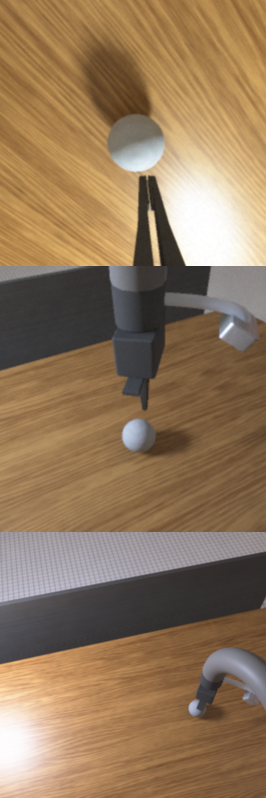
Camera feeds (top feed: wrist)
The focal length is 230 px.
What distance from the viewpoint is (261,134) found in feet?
0.841

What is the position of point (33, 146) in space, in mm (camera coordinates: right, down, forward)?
(-117, 16, 261)

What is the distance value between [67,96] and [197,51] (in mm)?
136

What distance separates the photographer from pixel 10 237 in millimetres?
332

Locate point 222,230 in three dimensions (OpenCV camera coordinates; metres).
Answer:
(0.128, 0.139, 0.326)

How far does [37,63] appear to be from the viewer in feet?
0.717

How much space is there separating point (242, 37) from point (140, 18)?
9.5 centimetres

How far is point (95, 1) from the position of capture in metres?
0.196

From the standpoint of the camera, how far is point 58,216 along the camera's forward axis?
312 mm

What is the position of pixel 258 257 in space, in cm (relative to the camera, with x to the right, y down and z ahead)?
(19.3, 19.2, 35.4)

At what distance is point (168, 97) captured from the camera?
23.6 centimetres

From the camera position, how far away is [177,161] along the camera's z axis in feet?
0.891

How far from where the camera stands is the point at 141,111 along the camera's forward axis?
0.242m

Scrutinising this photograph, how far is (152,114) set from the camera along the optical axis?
0.244 m
